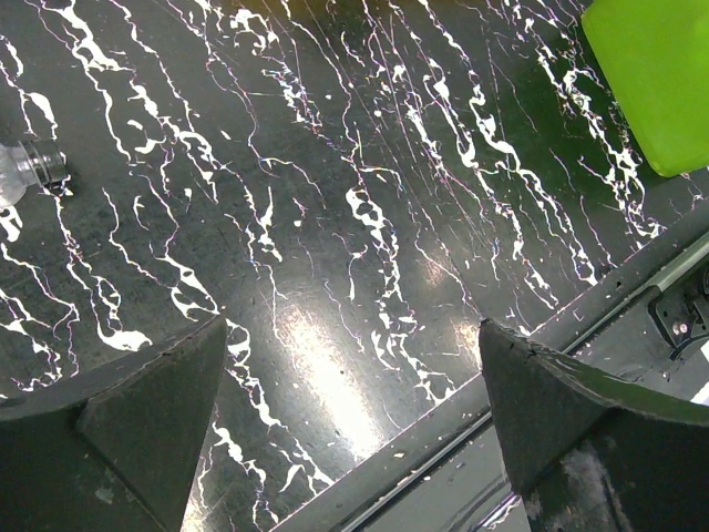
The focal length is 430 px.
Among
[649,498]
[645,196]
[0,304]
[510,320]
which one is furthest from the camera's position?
[645,196]

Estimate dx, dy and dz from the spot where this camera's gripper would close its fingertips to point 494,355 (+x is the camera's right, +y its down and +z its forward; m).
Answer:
(0.044, 0.007, -0.018)

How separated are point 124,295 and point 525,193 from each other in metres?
0.382

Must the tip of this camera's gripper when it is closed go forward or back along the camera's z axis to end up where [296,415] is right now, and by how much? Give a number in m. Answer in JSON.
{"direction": "forward", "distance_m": 0.188}

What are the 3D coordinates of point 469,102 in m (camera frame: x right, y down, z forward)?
(0.117, -0.173, 0.444)

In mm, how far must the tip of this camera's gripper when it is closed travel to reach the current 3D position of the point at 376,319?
224

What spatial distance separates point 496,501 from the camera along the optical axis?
1.224 feet

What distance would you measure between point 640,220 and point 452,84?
10.48 inches

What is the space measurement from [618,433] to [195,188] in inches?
13.30

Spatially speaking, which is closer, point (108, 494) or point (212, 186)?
point (108, 494)

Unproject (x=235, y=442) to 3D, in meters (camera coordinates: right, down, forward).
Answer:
(-0.090, 0.129, 0.321)

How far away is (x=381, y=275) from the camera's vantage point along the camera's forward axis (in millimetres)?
380

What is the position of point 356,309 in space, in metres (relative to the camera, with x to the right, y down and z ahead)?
(0.000, 0.034, 0.368)

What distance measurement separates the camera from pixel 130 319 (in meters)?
0.315

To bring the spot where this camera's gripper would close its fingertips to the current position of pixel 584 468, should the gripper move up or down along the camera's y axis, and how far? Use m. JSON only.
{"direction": "down", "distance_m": 0.018}

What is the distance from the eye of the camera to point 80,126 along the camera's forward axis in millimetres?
328

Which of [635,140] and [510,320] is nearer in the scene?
[510,320]

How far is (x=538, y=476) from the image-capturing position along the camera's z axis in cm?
10.0

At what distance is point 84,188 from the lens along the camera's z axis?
1.053ft

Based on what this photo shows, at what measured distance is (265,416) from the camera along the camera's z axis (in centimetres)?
33.1

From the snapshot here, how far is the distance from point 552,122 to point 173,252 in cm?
41.2

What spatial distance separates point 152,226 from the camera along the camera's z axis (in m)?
0.331

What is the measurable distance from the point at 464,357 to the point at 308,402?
0.147 meters

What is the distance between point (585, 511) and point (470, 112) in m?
0.424

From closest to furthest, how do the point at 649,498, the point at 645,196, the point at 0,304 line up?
the point at 649,498 < the point at 0,304 < the point at 645,196

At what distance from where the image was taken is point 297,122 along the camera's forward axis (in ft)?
1.256

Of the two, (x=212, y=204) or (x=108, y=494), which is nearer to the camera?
(x=108, y=494)
